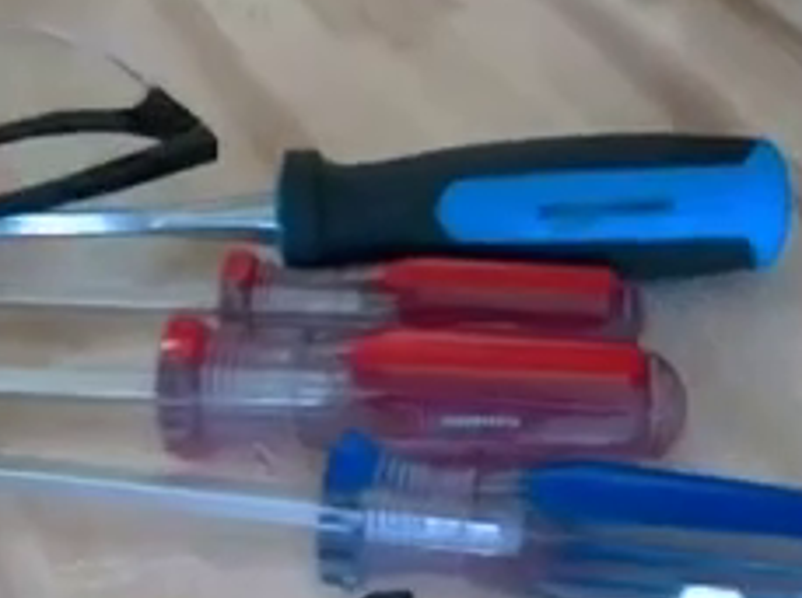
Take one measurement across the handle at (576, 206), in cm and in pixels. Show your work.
Actual size ~ 11.8 cm
Edges: (278, 206), (789, 206)
Size in pixels = 789 - 278 = 511 px
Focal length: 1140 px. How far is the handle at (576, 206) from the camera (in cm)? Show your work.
Depth = focal length * actual size / size in pixels = 1140 * 11.8 / 511 = 26.3 cm
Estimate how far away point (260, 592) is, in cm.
22.6
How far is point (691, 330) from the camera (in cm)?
27.7
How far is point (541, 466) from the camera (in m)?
0.216
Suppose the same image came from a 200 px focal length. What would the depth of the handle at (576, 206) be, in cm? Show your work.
Depth = focal length * actual size / size in pixels = 200 * 11.8 / 511 = 4.6 cm
